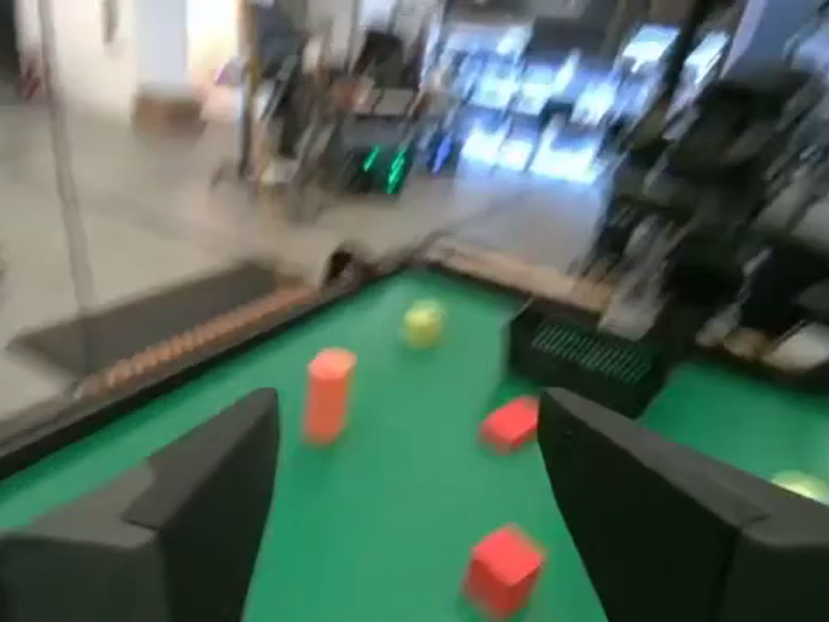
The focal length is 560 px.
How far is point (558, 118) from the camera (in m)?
5.23
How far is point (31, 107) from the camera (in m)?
5.41
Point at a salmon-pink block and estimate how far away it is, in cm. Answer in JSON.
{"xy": [508, 429], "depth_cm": 45.7}
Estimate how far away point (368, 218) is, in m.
4.32
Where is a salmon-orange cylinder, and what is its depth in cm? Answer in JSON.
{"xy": [332, 363], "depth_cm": 41.6}
